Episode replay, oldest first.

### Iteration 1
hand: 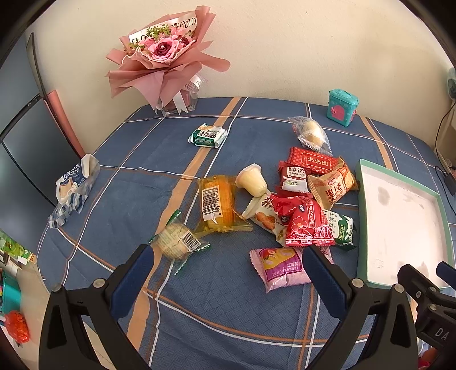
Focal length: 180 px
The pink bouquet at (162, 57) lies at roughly 29 cm from the camera.

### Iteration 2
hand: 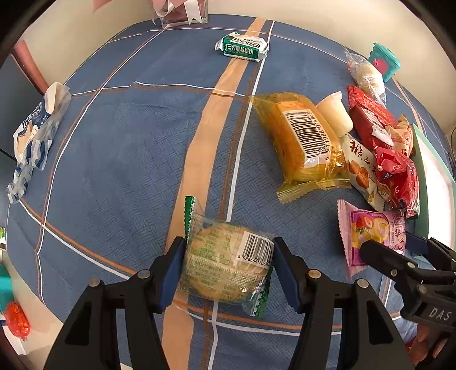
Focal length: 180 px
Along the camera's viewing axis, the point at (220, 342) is 11 cm out.
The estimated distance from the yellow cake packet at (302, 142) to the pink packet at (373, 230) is 9 cm.
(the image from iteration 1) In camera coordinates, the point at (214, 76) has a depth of 51 cm.
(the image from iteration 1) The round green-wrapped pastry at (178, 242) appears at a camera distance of 22 cm.

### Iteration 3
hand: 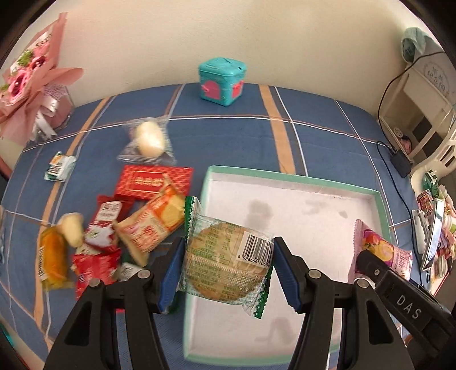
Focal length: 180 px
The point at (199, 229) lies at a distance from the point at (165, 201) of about 10 cm.
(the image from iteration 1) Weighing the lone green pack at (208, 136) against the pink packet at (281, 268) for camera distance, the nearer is the pink packet.
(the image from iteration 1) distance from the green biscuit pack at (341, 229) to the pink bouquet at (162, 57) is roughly 48 cm
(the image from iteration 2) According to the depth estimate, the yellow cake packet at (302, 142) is 10 cm from the camera.
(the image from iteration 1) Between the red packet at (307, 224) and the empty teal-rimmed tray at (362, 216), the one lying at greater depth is the empty teal-rimmed tray.
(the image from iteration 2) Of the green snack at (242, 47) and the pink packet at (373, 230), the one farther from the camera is the green snack.
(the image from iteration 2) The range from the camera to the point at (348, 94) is 19 cm.
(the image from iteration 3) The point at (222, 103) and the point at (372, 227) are 37 cm apart.
